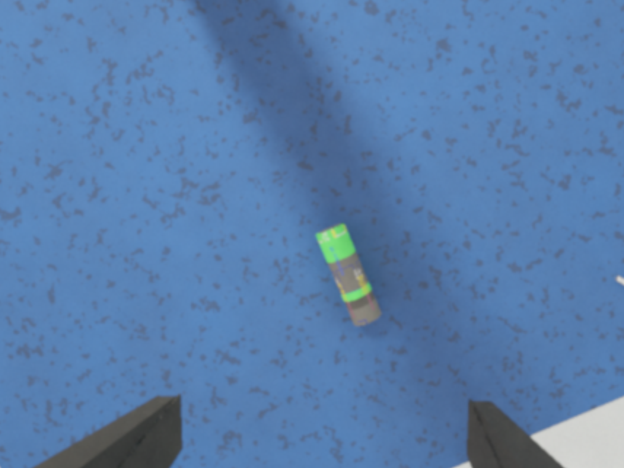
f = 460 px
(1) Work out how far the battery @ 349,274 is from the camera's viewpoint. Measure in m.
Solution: 0.316 m.
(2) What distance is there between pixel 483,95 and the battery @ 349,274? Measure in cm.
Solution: 15.4 cm.
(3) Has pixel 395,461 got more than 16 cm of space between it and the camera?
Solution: Yes.
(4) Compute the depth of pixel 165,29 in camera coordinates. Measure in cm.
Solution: 33.0 cm.
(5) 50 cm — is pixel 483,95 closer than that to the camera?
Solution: Yes.
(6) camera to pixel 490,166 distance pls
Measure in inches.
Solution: 12.3 in.
